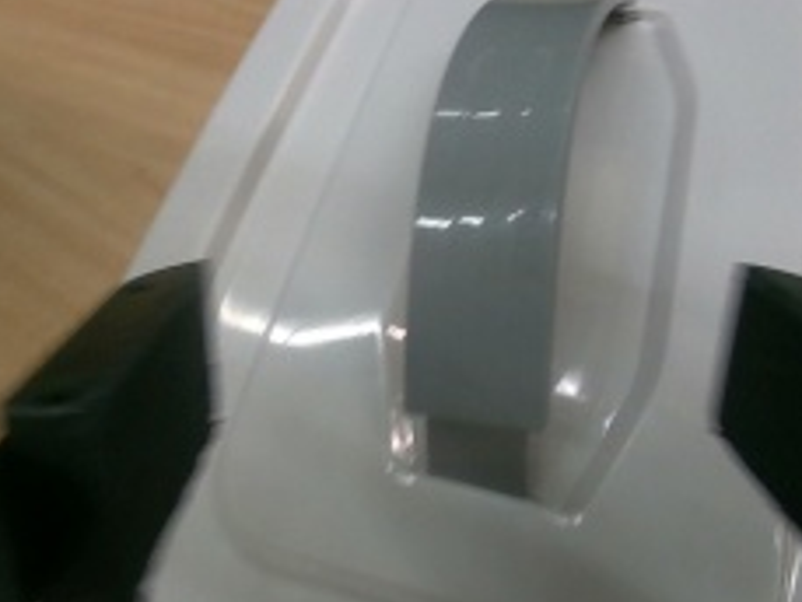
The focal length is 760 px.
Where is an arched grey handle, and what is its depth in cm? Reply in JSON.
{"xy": [492, 183], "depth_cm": 12.4}
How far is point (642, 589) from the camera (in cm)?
12.7
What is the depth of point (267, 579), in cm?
13.8
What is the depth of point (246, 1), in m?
0.23
